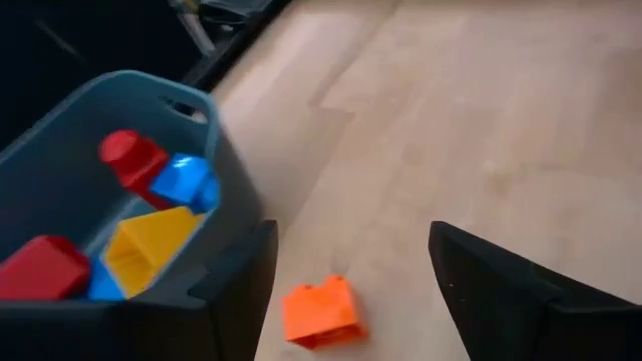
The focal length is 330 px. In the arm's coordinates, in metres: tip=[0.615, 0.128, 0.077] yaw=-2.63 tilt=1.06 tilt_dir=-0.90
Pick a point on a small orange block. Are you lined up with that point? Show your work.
Small orange block: pixel (319, 311)
Going straight down, the gripper lands at: (383, 306)
Offset right in the picture ≈ -0.026 m
Offset up in the picture ≈ -0.007 m
Picture right, in the arm's axes = (cos(yaw), sin(yaw)) = (cos(-2.63), sin(-2.63)) = (-0.872, -0.490)
Picture up, in the arm's axes = (-sin(yaw), cos(yaw)) = (0.490, -0.872)
Move = offset right × picture right + offset up × picture up = -0.026 × (-0.872, -0.490) + (-0.007) × (0.490, -0.872) = (0.019, 0.019) m
New position = tip + move = (0.615, 0.128) + (0.019, 0.019) = (0.634, 0.147) m
Distance to move = √(0.019² + 0.019²) = 0.027 m
Lined up (within 0.02 m)? 0.027 ≥ 0.02, so no
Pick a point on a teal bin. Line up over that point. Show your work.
Teal bin: pixel (121, 202)
Going straight down, the gripper lands at: (383, 306)
Offset right in the picture ≈ -0.191 m
Offset up in the picture ≈ 0.093 m
Picture right, in the arm's axes = (cos(yaw), sin(yaw)) = (cos(-2.63), sin(-2.63)) = (-0.872, -0.490)
Picture up, in the arm's axes = (-sin(yaw), cos(yaw)) = (0.490, -0.872)
Move = offset right × picture right + offset up × picture up = -0.191 × (-0.872, -0.490) + 0.093 × (0.490, -0.872) = (0.212, 0.012) m
New position = tip + move = (0.615, 0.128) + (0.212, 0.012) = (0.827, 0.140) m
Distance to move = √(0.212² + 0.012²) = 0.212 m
Lined up before moving (within 0.02 m)? 0.212 ≥ 0.02, so no
